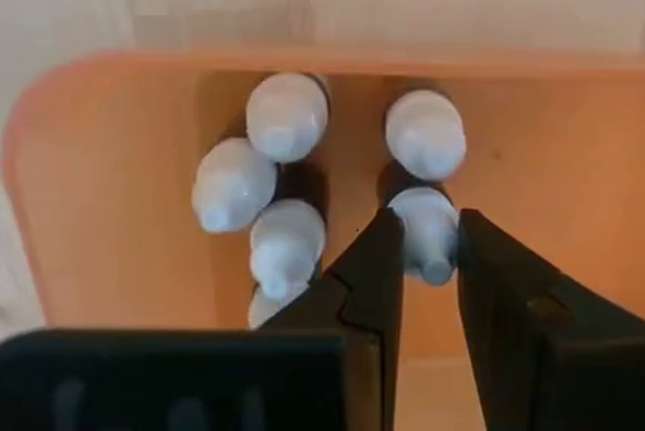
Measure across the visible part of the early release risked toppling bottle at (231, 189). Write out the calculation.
Physical size ≈ 1.7 cm
Edge pixels: (200, 160), (259, 214)
Apparent size = √((259 − 200)² + (214 − 160)²) = 80 px
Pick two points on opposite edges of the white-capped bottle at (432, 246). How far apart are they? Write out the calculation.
Physical size ≈ 2.2 cm
Edge pixels: (416, 187), (443, 284)
Apparent size = √((443 − 416)² + (284 − 187)²) = 101 px
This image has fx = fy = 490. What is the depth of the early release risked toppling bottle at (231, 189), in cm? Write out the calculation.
Distance = focal length × physical size / apparent size = 490 × 1.7 / 80 = 10.4 cm
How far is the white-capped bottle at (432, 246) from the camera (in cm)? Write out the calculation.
Distance = focal length × physical size / apparent size = 490 × 2.2 / 101 = 10.7 cm
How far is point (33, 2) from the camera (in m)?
0.12
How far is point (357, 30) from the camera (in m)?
0.13
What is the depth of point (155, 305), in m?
0.16
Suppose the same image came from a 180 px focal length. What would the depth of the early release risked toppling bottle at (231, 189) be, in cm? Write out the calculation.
Distance = focal length × physical size / apparent size = 180 × 1.7 / 80 = 3.8 cm
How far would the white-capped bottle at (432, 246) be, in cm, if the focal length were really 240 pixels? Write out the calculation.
Distance = focal length × physical size / apparent size = 240 × 2.2 / 101 = 5.2 cm
